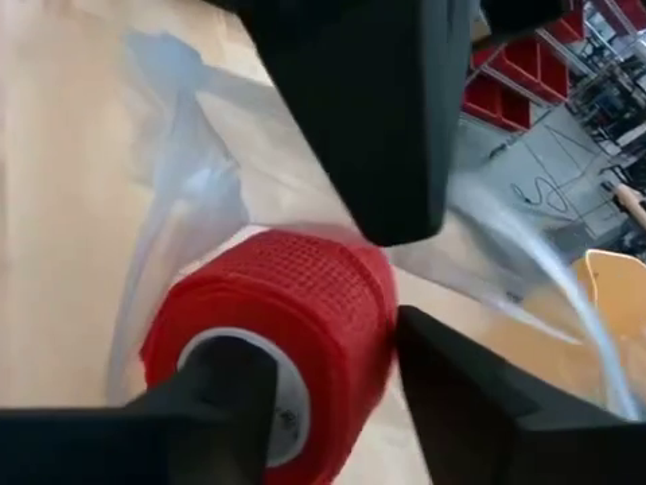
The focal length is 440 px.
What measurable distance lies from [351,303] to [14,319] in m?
0.164

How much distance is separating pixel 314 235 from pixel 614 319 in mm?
419

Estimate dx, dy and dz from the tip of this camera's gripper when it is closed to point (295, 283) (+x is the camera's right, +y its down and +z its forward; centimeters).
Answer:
(-1.0, -1.1, -2.9)

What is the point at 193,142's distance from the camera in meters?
0.305

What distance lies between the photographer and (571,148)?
12.321 feet

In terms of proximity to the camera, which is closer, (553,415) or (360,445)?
(553,415)

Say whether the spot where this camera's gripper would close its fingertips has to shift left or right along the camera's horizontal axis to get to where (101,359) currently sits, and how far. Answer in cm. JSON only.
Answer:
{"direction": "left", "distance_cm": 10.4}

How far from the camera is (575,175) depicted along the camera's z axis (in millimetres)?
3696

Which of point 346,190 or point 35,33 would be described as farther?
point 35,33

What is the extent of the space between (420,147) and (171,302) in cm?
5.3

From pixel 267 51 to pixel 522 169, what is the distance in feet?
12.941

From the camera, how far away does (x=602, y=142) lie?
362.0 cm

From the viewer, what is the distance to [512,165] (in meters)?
3.578

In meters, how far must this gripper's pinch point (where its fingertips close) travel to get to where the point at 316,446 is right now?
0.036

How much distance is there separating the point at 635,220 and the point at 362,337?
7.780 feet

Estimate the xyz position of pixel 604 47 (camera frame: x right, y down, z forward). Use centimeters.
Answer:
(199.0, -137.7, 315.3)

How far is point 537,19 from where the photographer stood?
145 millimetres

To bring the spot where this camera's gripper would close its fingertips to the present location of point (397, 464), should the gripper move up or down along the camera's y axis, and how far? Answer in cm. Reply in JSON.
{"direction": "down", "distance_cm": 11.2}

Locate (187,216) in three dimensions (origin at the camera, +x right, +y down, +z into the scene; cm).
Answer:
(-8.4, -1.6, 26.4)

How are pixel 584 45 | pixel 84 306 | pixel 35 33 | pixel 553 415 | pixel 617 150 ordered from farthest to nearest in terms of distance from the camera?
pixel 617 150 → pixel 584 45 → pixel 35 33 → pixel 84 306 → pixel 553 415

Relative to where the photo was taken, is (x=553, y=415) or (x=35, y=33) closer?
(x=553, y=415)

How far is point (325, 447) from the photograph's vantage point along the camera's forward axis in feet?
0.257

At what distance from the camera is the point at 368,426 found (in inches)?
10.18

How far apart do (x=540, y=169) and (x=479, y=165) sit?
2.447 ft

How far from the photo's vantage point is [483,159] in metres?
3.413

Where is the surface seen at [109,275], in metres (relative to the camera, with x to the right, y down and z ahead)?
(-0.107, 0.017, 0.212)

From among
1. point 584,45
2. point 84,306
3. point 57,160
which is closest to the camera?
point 84,306
